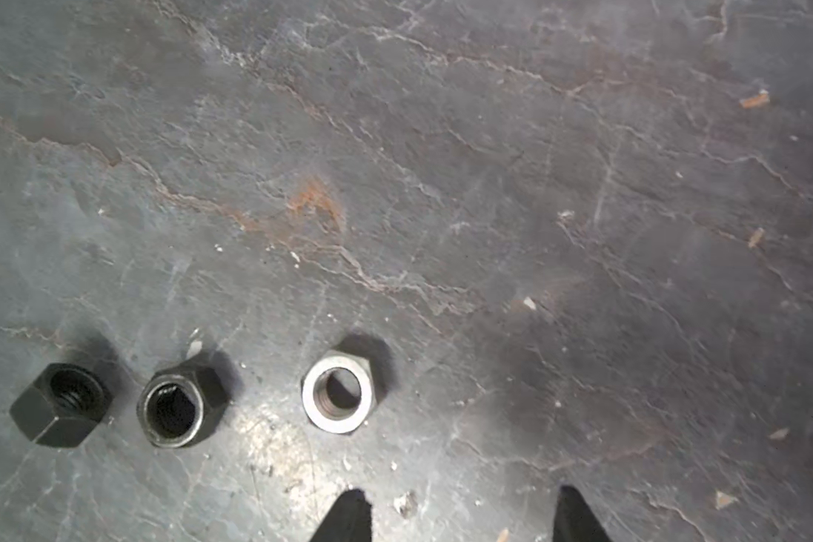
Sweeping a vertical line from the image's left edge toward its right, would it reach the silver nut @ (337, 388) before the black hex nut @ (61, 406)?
no
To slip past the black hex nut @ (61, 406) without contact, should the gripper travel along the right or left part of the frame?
right
